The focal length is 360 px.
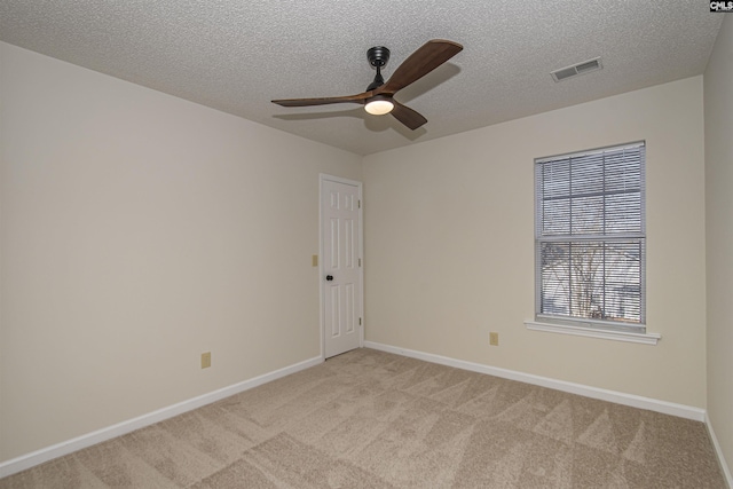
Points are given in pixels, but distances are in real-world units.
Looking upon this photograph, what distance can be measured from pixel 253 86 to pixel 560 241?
115 inches

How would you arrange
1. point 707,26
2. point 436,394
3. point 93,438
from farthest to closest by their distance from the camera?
point 436,394 → point 93,438 → point 707,26

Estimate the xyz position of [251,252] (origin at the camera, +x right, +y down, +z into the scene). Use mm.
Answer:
(-1099, 77, 3467)

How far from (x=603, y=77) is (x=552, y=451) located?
8.56 feet

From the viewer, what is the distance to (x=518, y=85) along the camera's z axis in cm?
276

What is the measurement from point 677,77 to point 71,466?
4825 mm

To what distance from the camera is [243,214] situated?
3404 millimetres

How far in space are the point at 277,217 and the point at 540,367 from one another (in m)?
2.91

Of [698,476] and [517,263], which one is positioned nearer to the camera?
[698,476]

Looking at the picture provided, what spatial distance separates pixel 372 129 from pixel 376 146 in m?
0.60

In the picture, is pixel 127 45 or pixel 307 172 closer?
pixel 127 45

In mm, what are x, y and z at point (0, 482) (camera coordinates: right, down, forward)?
(-2088, 1359, 2072)

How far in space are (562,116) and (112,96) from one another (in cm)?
361

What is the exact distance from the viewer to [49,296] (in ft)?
7.56

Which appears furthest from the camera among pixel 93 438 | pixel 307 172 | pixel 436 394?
pixel 307 172

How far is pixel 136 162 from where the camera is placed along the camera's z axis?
2703 millimetres

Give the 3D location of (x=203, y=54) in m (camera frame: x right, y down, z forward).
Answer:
(-1.03, -1.20, 2.28)

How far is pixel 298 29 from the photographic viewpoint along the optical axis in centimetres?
203

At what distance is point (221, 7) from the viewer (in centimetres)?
184

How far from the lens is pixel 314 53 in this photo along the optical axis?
2.27 m

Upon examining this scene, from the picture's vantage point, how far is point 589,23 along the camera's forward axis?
6.58 feet

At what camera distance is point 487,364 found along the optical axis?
145 inches

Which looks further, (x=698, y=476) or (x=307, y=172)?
(x=307, y=172)
